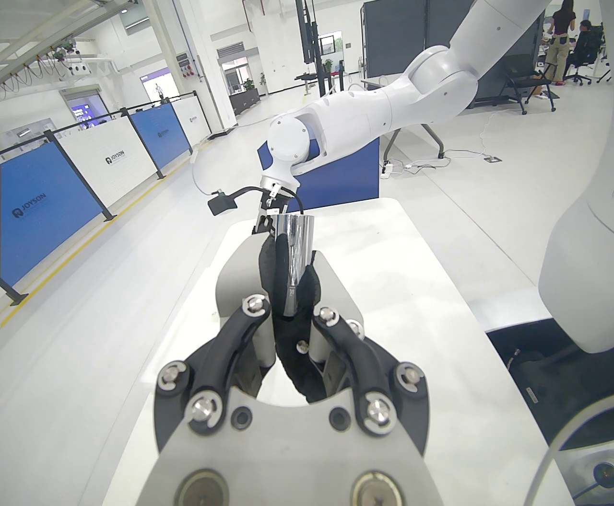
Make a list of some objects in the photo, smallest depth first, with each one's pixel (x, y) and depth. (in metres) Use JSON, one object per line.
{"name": "blue partition panel", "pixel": [355, 177], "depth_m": 0.789}
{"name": "black chair", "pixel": [521, 72], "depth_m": 2.900}
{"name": "dark gray partition screen", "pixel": [394, 31], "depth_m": 2.969}
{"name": "white partition panel", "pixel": [110, 155], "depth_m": 3.129}
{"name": "blue partition panel", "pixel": [159, 129], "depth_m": 4.082}
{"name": "white partition panel", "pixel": [190, 114], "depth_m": 4.988}

